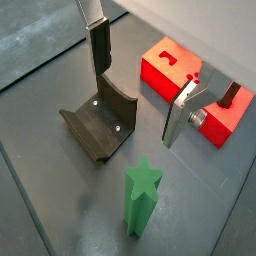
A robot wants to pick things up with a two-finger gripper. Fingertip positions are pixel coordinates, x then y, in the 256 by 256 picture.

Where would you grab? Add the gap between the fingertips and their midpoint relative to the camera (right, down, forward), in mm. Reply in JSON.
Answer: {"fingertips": [[115, 182], [165, 203]], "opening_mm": 55, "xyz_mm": [15, 51, 164]}

